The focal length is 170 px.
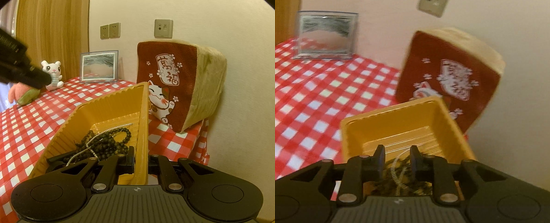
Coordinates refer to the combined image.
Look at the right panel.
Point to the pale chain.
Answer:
(397, 173)

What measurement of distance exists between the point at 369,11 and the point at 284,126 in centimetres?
47.3

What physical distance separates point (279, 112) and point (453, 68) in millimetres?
434

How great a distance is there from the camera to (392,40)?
584 millimetres

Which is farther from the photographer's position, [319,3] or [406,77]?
[319,3]

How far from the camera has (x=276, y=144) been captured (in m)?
0.276

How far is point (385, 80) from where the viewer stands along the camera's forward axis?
568 mm

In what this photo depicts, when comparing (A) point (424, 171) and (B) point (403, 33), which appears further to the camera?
(B) point (403, 33)

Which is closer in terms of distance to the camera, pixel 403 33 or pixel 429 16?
pixel 429 16

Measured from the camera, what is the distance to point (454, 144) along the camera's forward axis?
1.031 ft

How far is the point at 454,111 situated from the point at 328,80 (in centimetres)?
37.4

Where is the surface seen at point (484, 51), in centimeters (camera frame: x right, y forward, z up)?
(17.9, 38.3, 14.7)

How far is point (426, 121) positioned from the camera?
15.33 inches

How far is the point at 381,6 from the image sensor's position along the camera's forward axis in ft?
1.682

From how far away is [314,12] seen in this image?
44.1 cm

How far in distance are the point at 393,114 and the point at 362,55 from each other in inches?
15.86

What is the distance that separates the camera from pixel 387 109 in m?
0.348

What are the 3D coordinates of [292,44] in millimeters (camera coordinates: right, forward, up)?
(-497, 553, 281)
